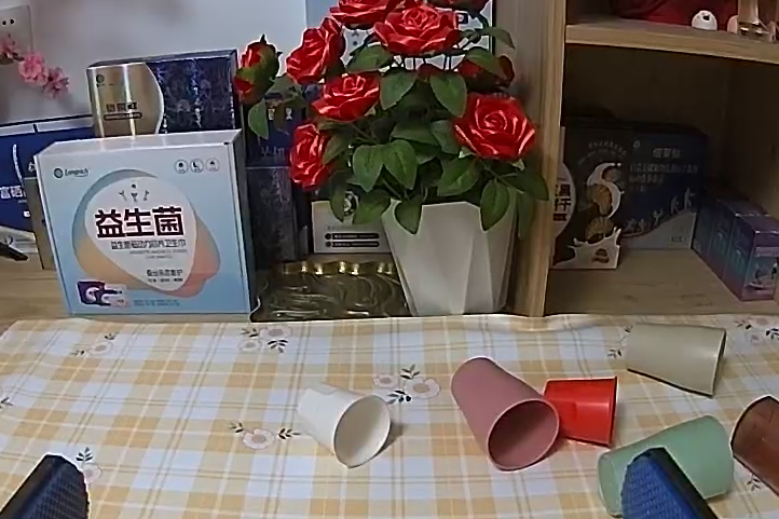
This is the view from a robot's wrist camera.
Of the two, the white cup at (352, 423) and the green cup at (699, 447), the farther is the white cup.
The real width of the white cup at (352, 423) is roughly 0.058m.
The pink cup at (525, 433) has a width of 0.063m.
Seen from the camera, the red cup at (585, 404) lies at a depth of 0.557m.
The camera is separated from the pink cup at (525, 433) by 0.578m.
